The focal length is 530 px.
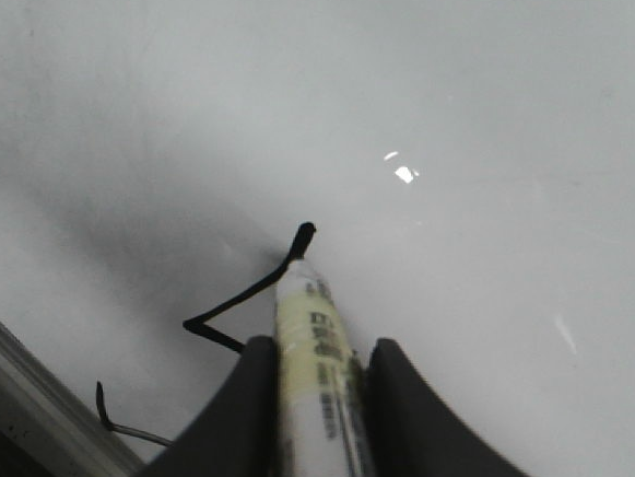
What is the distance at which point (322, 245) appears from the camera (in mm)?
177

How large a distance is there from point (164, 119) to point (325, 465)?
0.453 ft

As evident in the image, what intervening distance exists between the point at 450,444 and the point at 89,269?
16.7 cm

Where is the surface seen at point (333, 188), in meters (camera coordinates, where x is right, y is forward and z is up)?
(0.005, 0.171, 0.016)

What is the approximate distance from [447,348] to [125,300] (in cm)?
12.0

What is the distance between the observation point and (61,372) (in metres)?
0.217

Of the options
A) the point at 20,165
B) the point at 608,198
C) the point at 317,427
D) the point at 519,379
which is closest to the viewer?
the point at 317,427

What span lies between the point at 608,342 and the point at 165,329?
152mm

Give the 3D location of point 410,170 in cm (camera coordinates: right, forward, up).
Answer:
(2.8, 16.3, 2.1)

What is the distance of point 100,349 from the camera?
214mm

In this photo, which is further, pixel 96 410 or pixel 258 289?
pixel 96 410

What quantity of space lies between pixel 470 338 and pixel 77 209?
0.146 meters

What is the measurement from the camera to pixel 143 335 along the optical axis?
209mm

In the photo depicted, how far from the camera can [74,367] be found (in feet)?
0.708

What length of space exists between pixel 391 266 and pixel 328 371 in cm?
8.3

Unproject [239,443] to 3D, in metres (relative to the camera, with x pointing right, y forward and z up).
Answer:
(-0.011, 0.076, -0.029)

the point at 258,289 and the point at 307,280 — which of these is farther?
the point at 258,289

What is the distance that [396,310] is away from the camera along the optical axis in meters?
0.176

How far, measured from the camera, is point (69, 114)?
0.189 metres

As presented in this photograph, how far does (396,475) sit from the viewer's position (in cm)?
8.4

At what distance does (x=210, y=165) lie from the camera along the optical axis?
182 mm

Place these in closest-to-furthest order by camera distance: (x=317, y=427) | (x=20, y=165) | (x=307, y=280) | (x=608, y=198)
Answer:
1. (x=317, y=427)
2. (x=307, y=280)
3. (x=608, y=198)
4. (x=20, y=165)

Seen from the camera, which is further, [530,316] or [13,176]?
[13,176]
